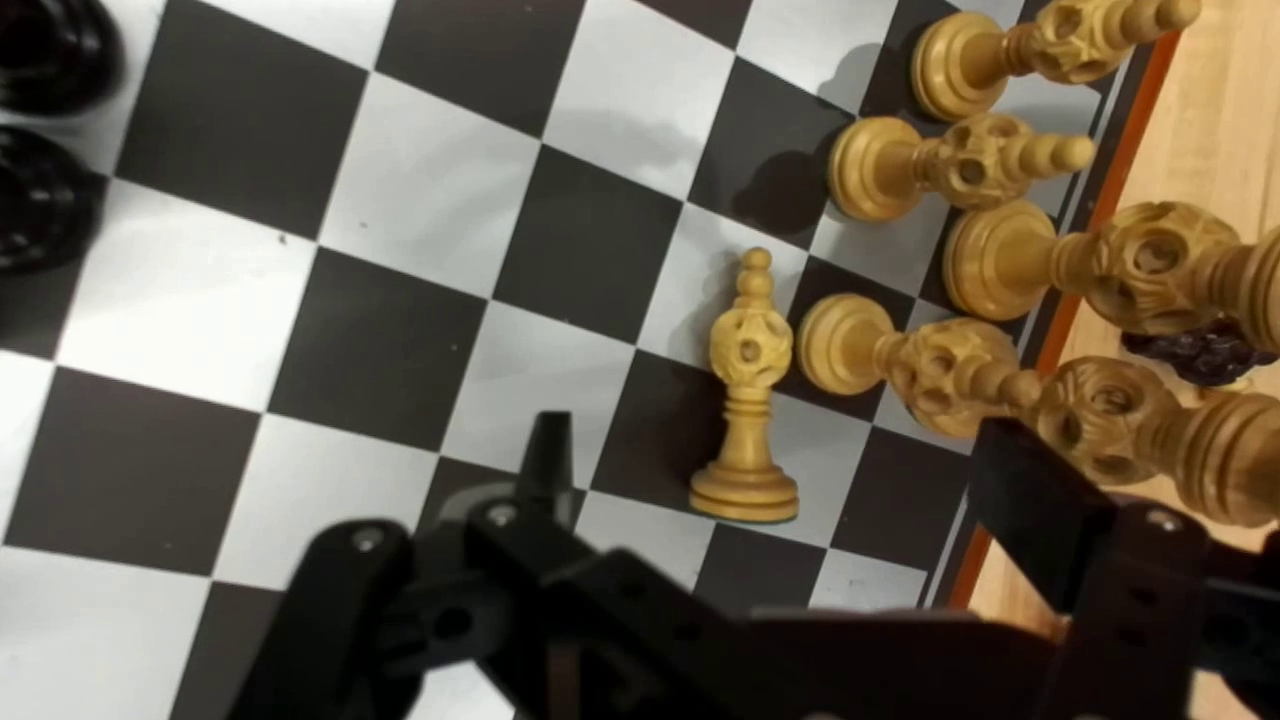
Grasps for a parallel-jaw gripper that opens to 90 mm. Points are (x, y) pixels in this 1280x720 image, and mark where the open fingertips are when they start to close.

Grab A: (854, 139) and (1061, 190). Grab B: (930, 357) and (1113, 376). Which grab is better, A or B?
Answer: A

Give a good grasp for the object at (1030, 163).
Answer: [[959, 293], [976, 29]]

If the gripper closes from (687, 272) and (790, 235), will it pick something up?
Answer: Yes

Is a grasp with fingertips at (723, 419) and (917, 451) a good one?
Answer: No

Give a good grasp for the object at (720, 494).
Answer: [[743, 208], [760, 530]]

